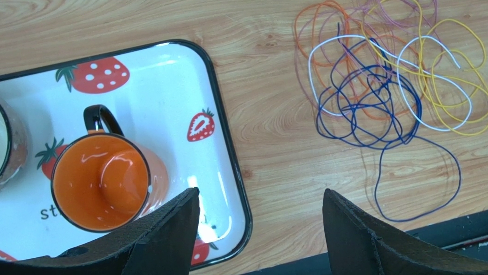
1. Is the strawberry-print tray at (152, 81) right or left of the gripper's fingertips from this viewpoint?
Left.
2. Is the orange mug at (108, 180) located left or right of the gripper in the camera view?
Left.
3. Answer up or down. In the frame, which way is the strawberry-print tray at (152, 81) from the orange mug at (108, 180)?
Up.
